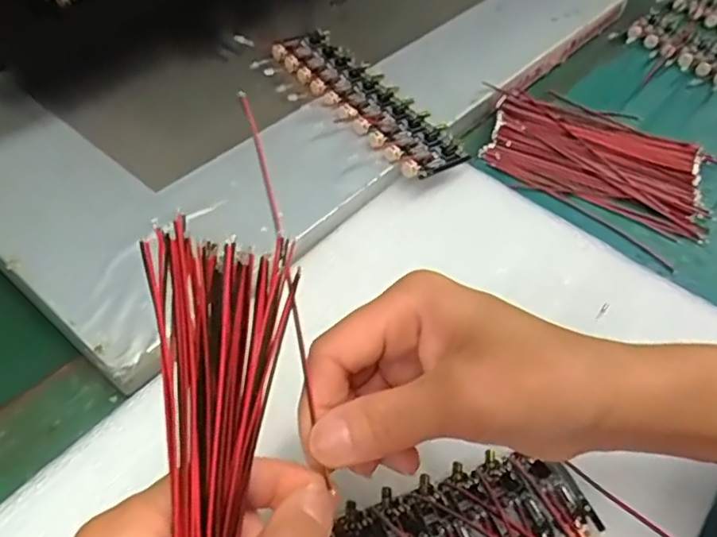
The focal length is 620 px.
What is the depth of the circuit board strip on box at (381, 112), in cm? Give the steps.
Edge pixels: (285, 38), (445, 170)
Actual size ≈ 13.5 cm
Size in pixels = √((445 - 285)² + (170 - 38)²) = 207 px
Distance from the camera = focal length · actual size / size in pixels = 620 · 13.5 / 207 = 40.4 cm
